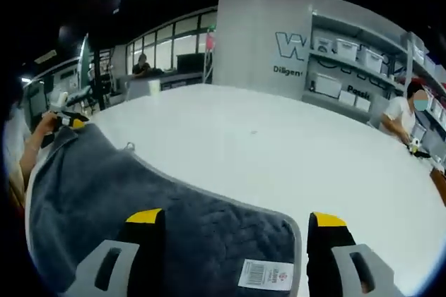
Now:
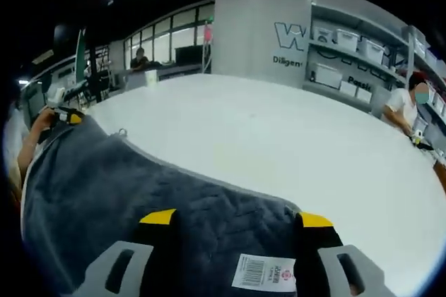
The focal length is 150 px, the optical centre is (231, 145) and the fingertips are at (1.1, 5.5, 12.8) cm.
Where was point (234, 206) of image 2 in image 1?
[239, 220]
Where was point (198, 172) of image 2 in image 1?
[206, 189]
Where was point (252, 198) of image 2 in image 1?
[254, 213]
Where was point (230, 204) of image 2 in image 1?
[236, 218]
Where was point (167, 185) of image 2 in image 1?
[178, 200]
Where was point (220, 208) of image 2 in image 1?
[226, 222]
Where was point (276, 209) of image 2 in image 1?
[274, 222]
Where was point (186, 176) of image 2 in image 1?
[194, 192]
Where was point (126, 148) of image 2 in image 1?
[137, 164]
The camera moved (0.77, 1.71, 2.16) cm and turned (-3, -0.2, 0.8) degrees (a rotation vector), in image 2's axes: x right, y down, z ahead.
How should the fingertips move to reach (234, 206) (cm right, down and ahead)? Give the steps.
In image 1: (239, 220)
Lens distortion: small
Corrected for the turn = (239, 220) rotated by (3, 0.2, -0.8) degrees = (240, 210)
Disparity in x = 240 - 234 = 6 px, too small to triangulate
Depth by eye ~ 13.7 cm
Right of the camera ~ 0.3 cm
Down from the camera ~ 6.0 cm
From the fingertips = (right, down, depth) - fingertips = (0.3, 6.0, 13.7) - (1.1, 5.5, 12.8) = (-0.8, 0.5, 0.9) cm
Between the fingers? maybe
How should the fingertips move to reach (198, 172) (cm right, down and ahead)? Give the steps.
In image 1: (206, 189)
Lens distortion: small
Corrected for the turn = (206, 189) rotated by (3, 0.2, -0.8) degrees = (207, 181)
Disparity in x = 207 - 198 = 9 px, too small to triangulate
Depth by eye ~ 18.4 cm
Right of the camera ~ -4.1 cm
Down from the camera ~ 3.5 cm
From the fingertips = (right, down, depth) - fingertips = (-4.1, 3.5, 18.4) - (1.1, 5.5, 12.8) = (-5.2, -2.0, 5.6) cm
Between the fingers? no
